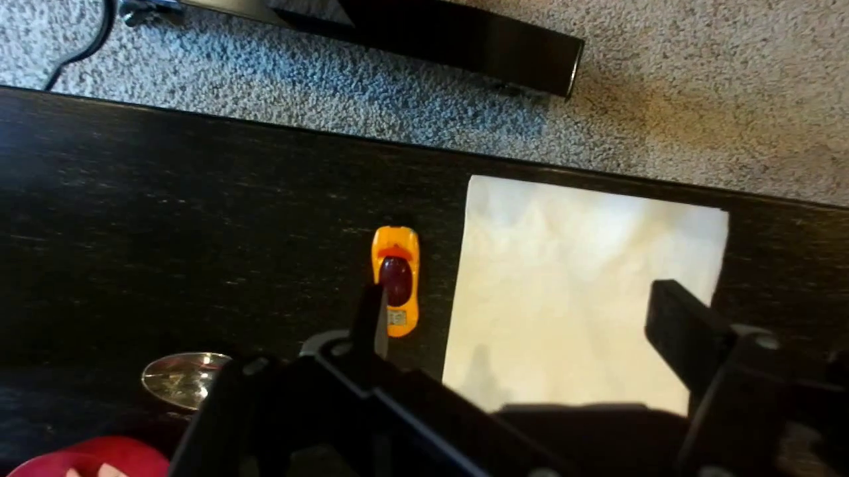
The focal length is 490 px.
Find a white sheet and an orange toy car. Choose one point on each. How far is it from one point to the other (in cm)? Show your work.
White sheet: pixel (567, 252), depth ≈ 31.5 cm
Orange toy car: pixel (393, 244), depth ≈ 30.9 cm
Gap in the image plane ≈ 11.2 cm
Depth gap = 31.5 − 30.9 = 0.6 cm
Total distance = √(gap in the image plane² + depth gap²) = √(11.2² + 0.6²) = 11.2 cm
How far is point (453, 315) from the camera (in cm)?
32.4
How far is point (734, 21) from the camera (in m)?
0.67
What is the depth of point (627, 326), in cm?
32.0
